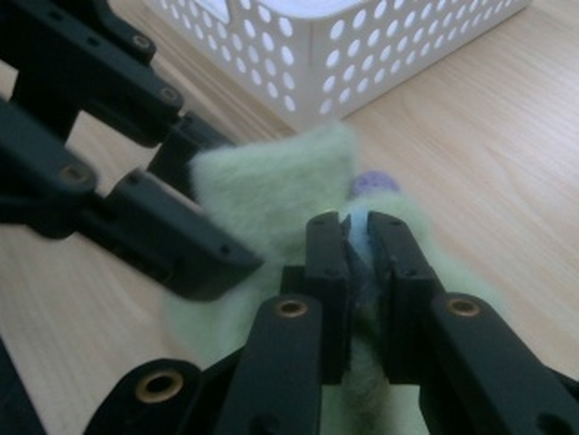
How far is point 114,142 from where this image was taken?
9.27 inches

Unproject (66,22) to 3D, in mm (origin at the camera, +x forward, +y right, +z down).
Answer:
(115, -63, -55)

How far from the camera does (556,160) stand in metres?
0.231

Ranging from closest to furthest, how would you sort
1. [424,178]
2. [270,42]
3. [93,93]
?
[93,93] < [270,42] < [424,178]

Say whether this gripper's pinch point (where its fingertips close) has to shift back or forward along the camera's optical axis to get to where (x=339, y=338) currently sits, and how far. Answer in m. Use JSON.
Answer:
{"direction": "back", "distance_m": 0.039}

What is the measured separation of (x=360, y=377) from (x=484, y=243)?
14.6 centimetres

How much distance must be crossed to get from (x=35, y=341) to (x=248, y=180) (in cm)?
13.4

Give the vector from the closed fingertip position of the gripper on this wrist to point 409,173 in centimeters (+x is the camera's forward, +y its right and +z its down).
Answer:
(11.3, 5.4, -3.2)

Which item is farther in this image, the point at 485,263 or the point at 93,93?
the point at 485,263

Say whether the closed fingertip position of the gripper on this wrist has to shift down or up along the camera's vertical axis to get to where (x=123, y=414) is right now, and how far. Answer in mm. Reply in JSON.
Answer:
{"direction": "down", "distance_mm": 19}

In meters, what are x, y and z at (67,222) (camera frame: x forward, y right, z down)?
(0.090, -0.049, 0.001)

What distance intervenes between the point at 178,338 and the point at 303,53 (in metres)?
0.140

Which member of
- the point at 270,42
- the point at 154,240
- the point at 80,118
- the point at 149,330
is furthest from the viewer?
the point at 80,118

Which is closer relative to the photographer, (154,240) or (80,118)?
(154,240)

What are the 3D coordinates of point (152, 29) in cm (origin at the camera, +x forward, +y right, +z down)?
(29.6, -10.0, -13.8)

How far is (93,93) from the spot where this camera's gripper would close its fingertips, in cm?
9.0

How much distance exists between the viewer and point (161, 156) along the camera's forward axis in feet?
0.416

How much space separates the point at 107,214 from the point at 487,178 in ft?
0.671

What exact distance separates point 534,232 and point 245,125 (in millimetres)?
176

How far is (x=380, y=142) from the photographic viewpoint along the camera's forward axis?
0.237m

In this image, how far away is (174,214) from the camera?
0.266 ft

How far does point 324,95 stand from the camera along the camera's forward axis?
0.693 feet

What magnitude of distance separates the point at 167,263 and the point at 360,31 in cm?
15.8

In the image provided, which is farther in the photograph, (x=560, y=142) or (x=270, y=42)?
(x=560, y=142)

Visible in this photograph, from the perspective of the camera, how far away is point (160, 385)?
0.190ft

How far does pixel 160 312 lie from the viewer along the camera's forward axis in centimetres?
18.0

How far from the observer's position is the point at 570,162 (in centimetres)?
23.0
